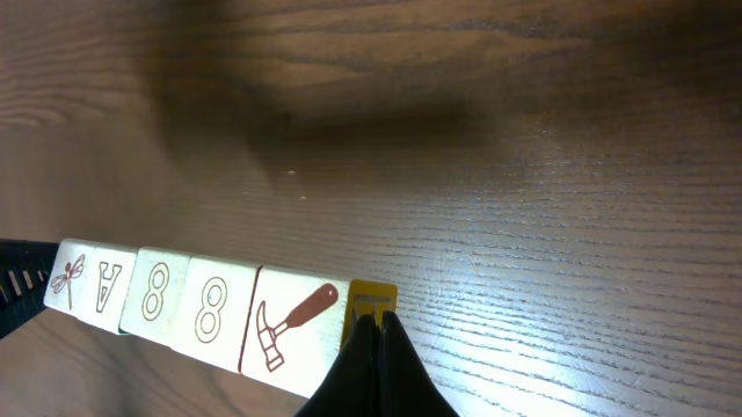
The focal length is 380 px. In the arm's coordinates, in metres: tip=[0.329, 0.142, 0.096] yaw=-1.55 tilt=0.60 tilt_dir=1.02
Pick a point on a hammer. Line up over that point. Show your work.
Hammer: pixel (322, 297)
Spot straight below the gripper: (473, 257)
Gap right in the picture ≈ -0.016 m
Gap up in the picture ≈ 0.008 m (as if seen from straight overhead; perspective puts the point's pixel below the landing spot)
Picture right, in the arm's axes = (cos(yaw), sin(yaw)) = (cos(-1.55), sin(-1.55)) = (0.021, -1.000)
Picture up, in the arm's axes = (-sin(yaw), cos(yaw)) = (1.000, 0.021)
Move = gap right · picture right + gap up · picture up = -0.016 · (0.021, -1.000) + 0.008 · (1.000, 0.021) = (0.008, 0.016) m
Goal = tip + move = (0.329, 0.142) + (0.008, 0.016) = (0.337, 0.158) m
Distance to move = √(0.008² + 0.016²) = 0.018 m
Lined up already (within 0.02 m)? 0.018 < 0.02, so yes
